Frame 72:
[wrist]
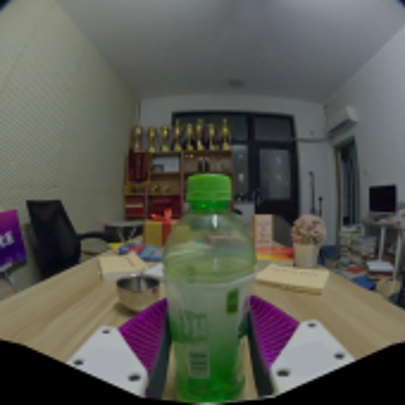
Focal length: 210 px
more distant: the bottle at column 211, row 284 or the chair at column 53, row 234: the chair
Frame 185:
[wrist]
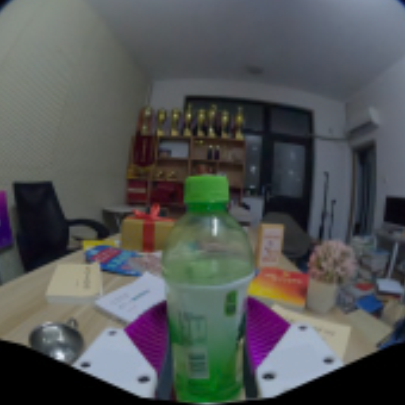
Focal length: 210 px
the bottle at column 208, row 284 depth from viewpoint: 3.6 inches
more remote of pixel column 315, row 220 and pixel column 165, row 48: pixel column 315, row 220
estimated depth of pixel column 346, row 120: 118.1 inches
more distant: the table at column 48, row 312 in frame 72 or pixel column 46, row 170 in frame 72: pixel column 46, row 170 in frame 72
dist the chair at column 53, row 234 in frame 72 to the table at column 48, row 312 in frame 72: 48.7 inches
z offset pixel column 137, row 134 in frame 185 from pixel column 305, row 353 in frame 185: 122.0 inches
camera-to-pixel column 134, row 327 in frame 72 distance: 3.7 inches
